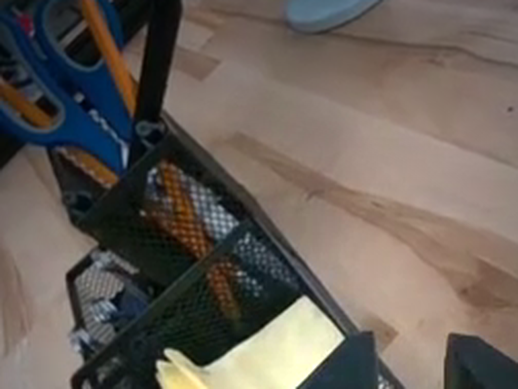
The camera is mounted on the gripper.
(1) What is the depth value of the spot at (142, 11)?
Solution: ~71.9cm
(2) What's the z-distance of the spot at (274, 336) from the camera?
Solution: ~29.0cm
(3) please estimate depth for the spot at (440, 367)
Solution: ~24.1cm
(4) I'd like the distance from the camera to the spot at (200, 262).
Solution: ~28.1cm
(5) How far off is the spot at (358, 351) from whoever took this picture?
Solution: ~9.4cm
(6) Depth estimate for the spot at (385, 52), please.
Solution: ~40.6cm
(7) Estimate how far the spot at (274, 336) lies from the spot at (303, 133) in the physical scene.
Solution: ~15.2cm
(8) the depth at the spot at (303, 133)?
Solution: ~40.4cm
